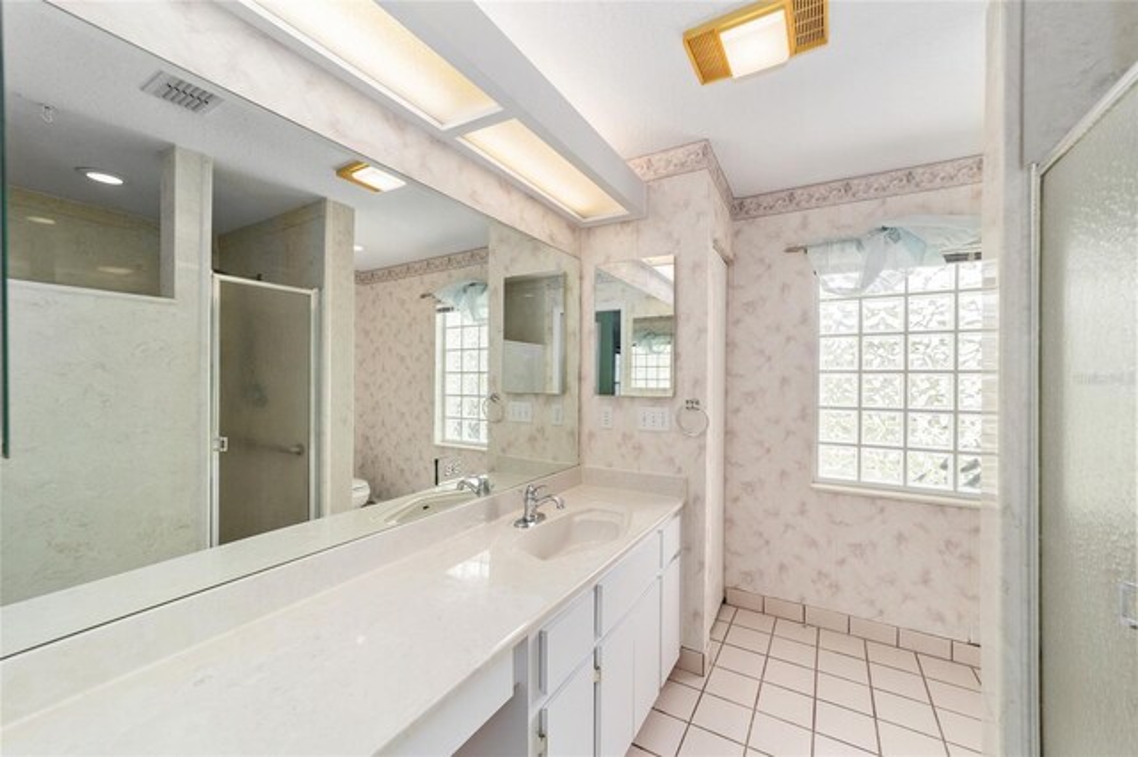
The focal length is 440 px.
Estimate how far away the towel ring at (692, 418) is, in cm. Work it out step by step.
Edges: (692, 399), (692, 437)
True size ≈ 18.9 cm
Apparent size = 437 - 399 = 38 px
Distance = focal length × true size / apparent size = 440 × 18.9 / 38 = 218.8 cm
